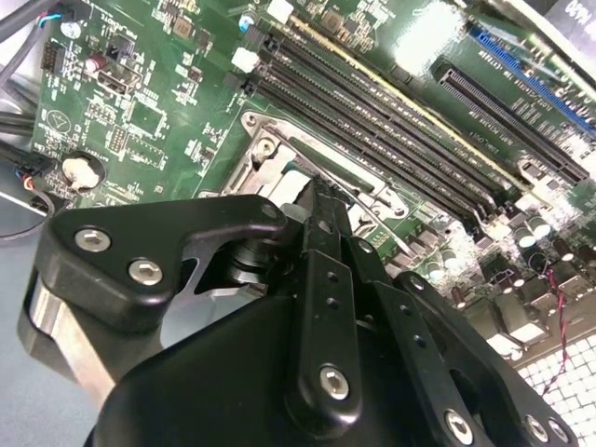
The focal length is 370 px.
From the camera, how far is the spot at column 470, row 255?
Roughly 8.7 inches.
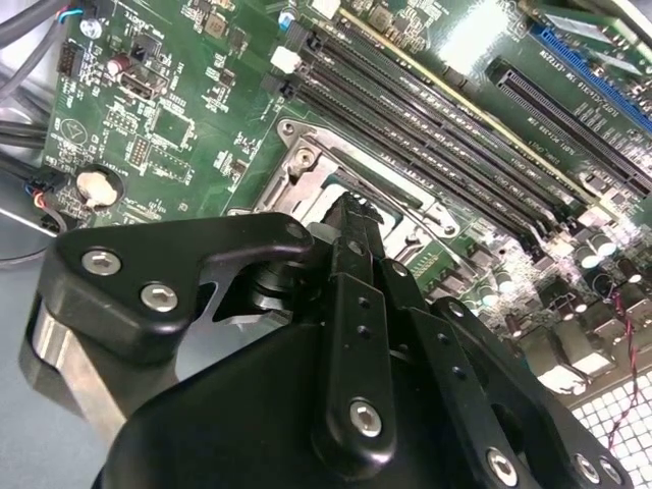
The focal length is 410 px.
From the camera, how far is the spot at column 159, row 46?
Roughly 6.4 inches.
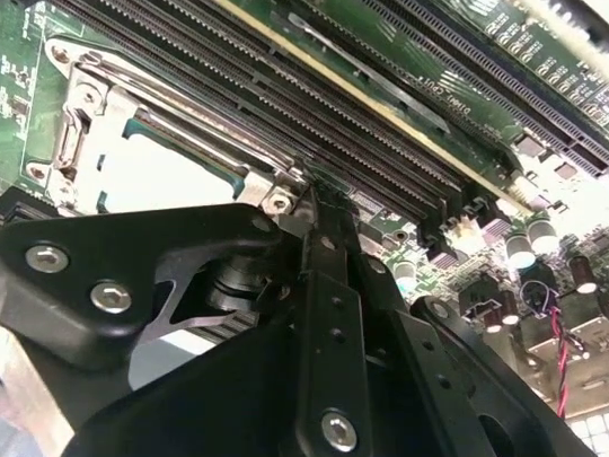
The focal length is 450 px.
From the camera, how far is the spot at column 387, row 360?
Roughly 3.6 inches.
